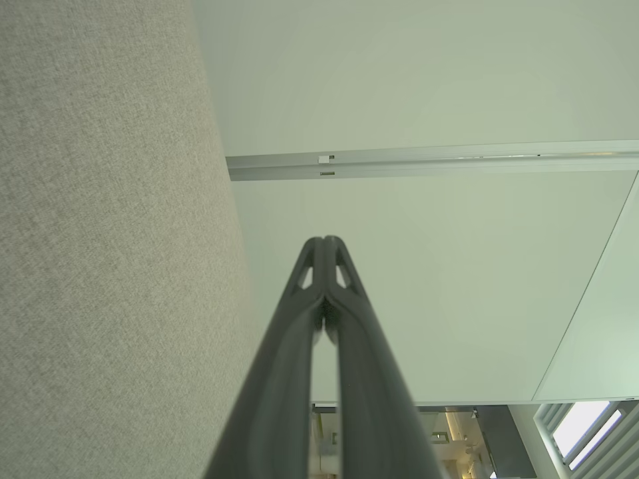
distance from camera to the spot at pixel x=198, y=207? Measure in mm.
326
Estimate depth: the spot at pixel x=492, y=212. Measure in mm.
831
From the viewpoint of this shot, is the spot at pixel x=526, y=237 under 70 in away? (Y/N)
Y.
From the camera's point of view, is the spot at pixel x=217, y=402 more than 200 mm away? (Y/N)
Y.
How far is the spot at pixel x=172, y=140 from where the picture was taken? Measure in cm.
27.5
